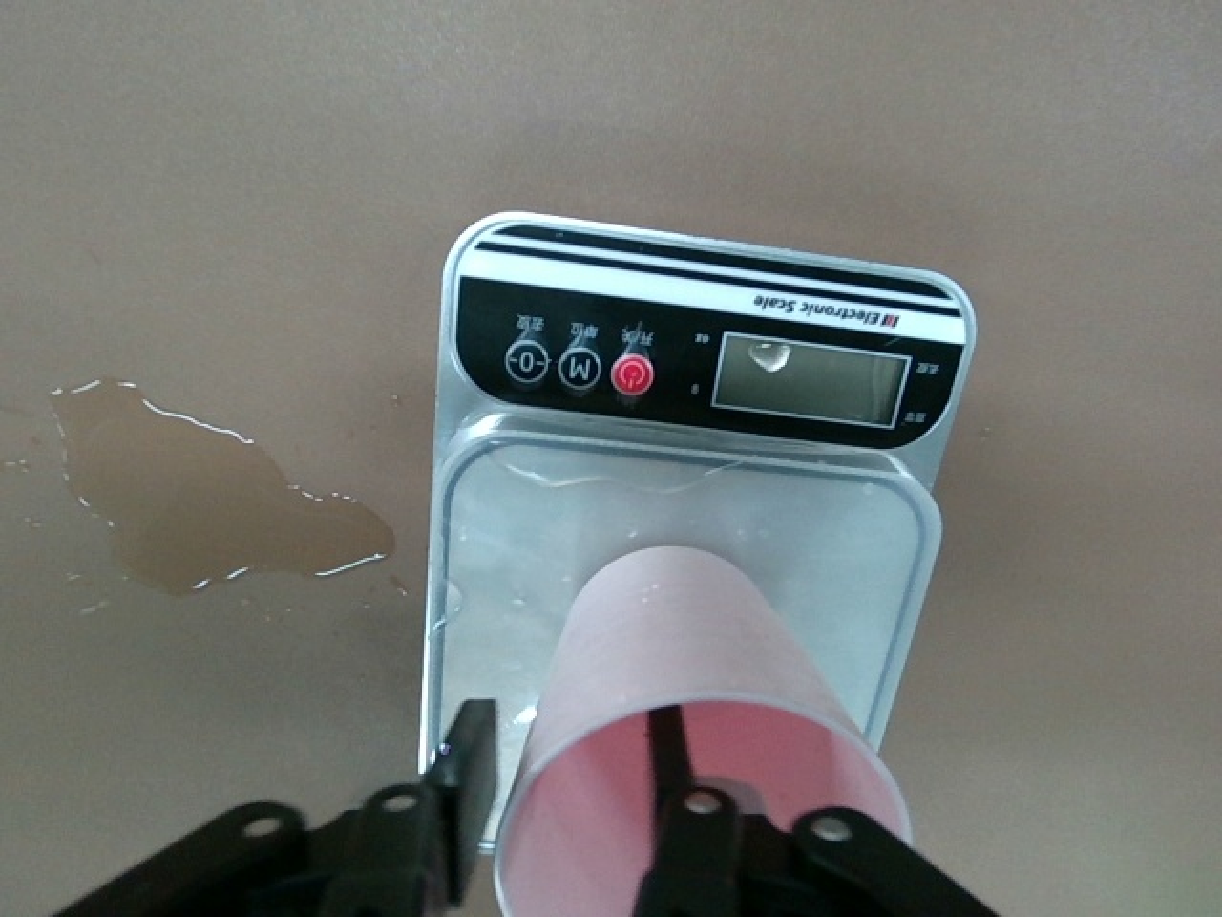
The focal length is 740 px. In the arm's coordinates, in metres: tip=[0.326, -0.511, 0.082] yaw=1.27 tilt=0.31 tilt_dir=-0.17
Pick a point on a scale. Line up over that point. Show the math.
Scale: pixel (707, 392)
Going straight down, the gripper lands at: (572, 628)
Error right in the picture ≈ 0.040 m
Error up in the picture ≈ 0.060 m
Picture right, in the arm's axes = (cos(yaw), sin(yaw)) = (cos(1.27), sin(1.27)) = (0.296, 0.955)
Picture up, in the arm's axes = (-sin(yaw), cos(yaw)) = (-0.955, 0.296)
Move = error right × picture right + error up × picture up = 0.040 × (0.296, 0.955) + 0.060 × (-0.955, 0.296) = (-0.045, 0.056) m
New position = tip + move = (0.326, -0.511) + (-0.045, 0.056) = (0.281, -0.455) m
Distance to move = √((-0.045)² + 0.056²) = 0.072 m
Lined up already (within 0.02 m)? 0.072 ≥ 0.02, so no
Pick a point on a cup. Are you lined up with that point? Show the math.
Cup: pixel (688, 650)
Going straight down, the gripper lands at: (572, 628)
Error right in the picture ≈ 0.026 m
Error up in the picture ≈ 0.028 m, after correcting for the viewing angle (in raw pixels, the point is below the landing spot)
Picture right, in the arm's axes = (cos(yaw), sin(yaw)) = (cos(1.27), sin(1.27)) = (0.296, 0.955)
Picture up, in the arm's axes = (-sin(yaw), cos(yaw)) = (-0.955, 0.296)
Move = error right × picture right + error up × picture up = 0.026 × (0.296, 0.955) + 0.028 × (-0.955, 0.296) = (-0.019, 0.033) m
New position = tip + move = (0.326, -0.511) + (-0.019, 0.033) = (0.307, -0.478) m
Distance to move = √((-0.019)² + 0.033²) = 0.038 m
Lined up (within 0.02 m)? 0.038 ≥ 0.02, so no
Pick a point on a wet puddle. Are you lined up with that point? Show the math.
Wet puddle: pixel (193, 497)
Going straight down, the gripper lands at: (572, 628)
Error right in the picture ≈ -0.118 m
Error up in the picture ≈ 0.025 m
Picture right, in the arm's axes = (cos(yaw), sin(yaw)) = (cos(1.27), sin(1.27)) = (0.296, 0.955)
Picture up, in the arm's axes = (-sin(yaw), cos(yaw)) = (-0.955, 0.296)
Move = error right × picture right + error up × picture up = -0.118 × (0.296, 0.955) + 0.025 × (-0.955, 0.296) = (-0.059, -0.105) m
New position = tip + move = (0.326, -0.511) + (-0.059, -0.105) = (0.267, -0.616) m
Distance to move = √((-0.059)² + (-0.105)²) = 0.120 m
Lined up (within 0.02 m)? 0.120 ≥ 0.02, so no
